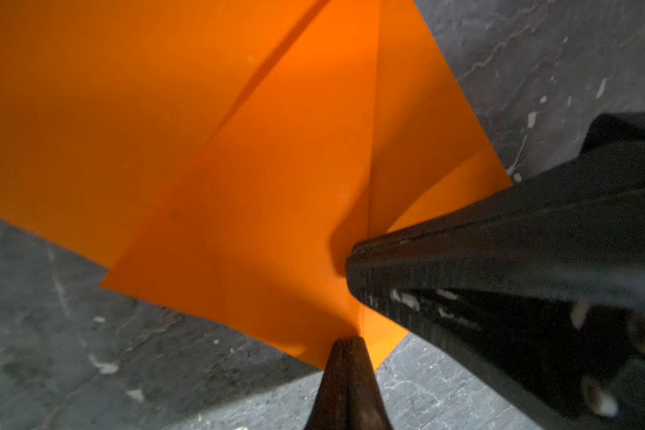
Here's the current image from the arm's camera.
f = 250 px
Query: The orange paper at [345, 148]: how far in front of the fingers, along the direction the hand points?
Result: Something like 11 millimetres.
